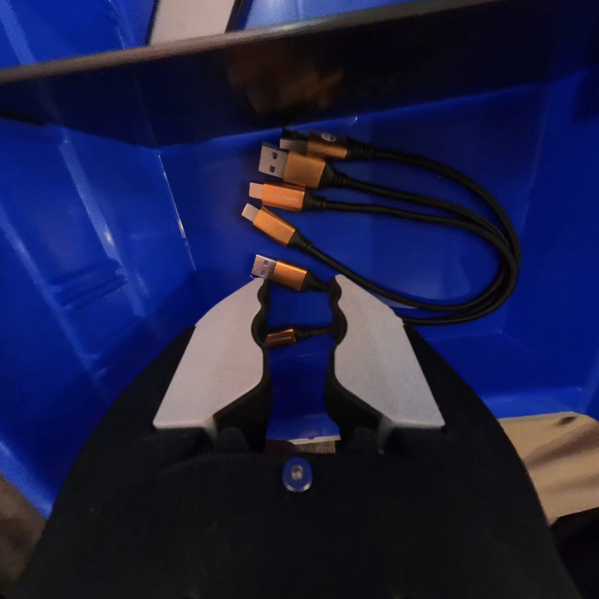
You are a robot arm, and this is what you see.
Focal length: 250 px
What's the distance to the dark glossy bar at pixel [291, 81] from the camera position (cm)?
7.0 cm
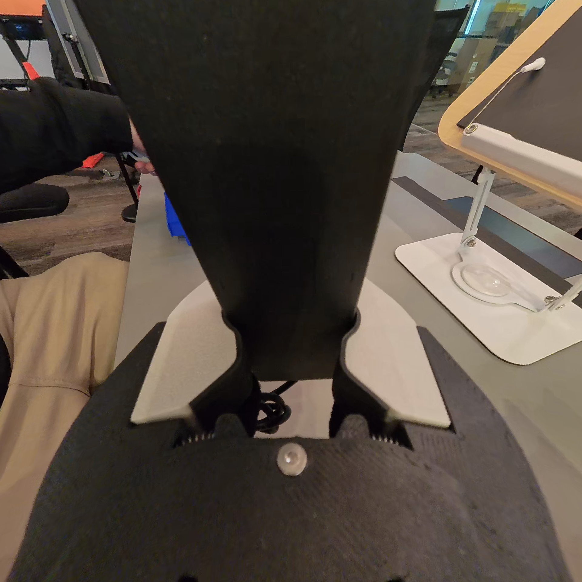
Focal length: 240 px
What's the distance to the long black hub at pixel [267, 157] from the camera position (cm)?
4.8 cm
